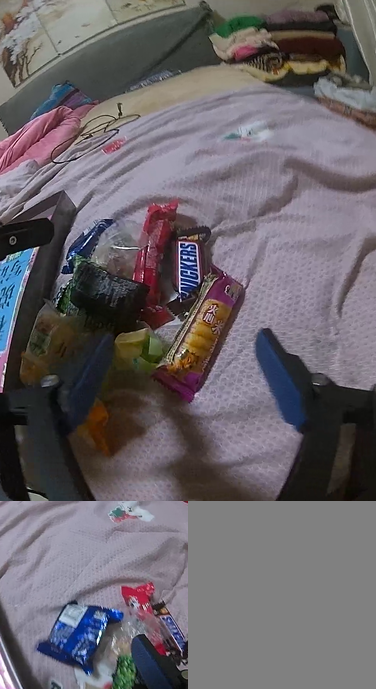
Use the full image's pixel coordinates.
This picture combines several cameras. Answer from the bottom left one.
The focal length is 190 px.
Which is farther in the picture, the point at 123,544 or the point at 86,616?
the point at 123,544

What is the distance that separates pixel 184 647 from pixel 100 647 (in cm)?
10.1

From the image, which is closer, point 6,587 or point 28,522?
point 6,587

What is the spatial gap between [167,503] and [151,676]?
1.231 feet

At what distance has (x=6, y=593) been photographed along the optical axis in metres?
0.21

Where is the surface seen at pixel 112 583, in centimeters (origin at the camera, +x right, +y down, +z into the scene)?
(2.3, -1.4, 22.5)

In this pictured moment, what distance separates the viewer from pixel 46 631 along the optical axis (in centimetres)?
19.3

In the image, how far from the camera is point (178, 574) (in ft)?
0.83

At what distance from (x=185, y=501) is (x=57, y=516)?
1.14 metres

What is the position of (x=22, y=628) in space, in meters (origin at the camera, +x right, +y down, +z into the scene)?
(-0.077, 0.037, 0.189)

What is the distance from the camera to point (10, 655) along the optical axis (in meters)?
0.17

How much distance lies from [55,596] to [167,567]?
162 millimetres

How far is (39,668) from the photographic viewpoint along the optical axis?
17.1 centimetres

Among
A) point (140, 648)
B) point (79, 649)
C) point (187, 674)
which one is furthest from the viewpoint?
point (79, 649)

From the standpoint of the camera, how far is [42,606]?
206 mm

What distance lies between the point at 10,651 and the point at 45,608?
62mm

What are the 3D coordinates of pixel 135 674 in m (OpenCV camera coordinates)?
(0.036, 0.066, 0.143)

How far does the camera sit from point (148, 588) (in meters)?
0.20

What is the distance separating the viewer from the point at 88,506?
0.32m

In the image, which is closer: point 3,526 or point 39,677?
point 39,677

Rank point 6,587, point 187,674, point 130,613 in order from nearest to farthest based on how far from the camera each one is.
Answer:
point 187,674, point 130,613, point 6,587

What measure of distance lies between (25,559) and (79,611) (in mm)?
117

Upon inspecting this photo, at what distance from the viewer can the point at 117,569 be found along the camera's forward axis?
0.753 ft
